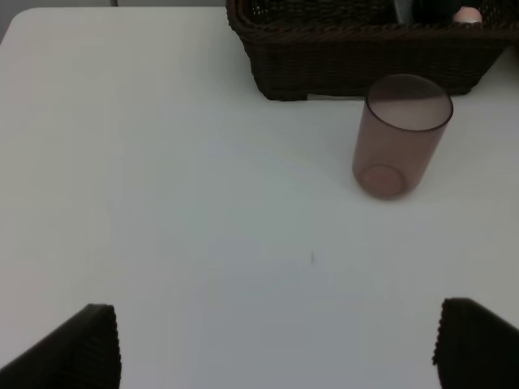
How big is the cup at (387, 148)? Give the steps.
True size ≈ 10.7 cm
Endpoints: (366, 192), (422, 78)
Size in pixels = sqrt((422 - 366)^2 + (192 - 78)^2) = 127 px
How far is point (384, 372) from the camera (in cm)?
34.5
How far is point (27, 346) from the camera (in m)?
0.351
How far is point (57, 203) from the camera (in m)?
0.431
